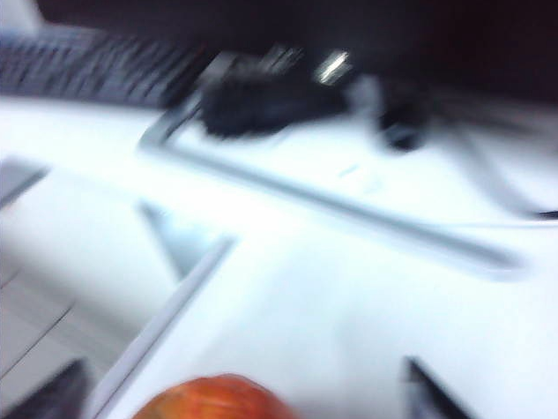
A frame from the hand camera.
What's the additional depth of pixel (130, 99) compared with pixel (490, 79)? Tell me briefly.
Pixel (130, 99) is farther by 186mm.
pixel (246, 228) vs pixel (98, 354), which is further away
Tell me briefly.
The more distant is pixel (246, 228).
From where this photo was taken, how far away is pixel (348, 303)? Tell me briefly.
Roughly 234mm.
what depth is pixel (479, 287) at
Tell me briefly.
233mm from the camera.
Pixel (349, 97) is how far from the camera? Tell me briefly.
About 351mm from the camera.
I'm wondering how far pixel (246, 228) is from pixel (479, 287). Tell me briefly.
153mm
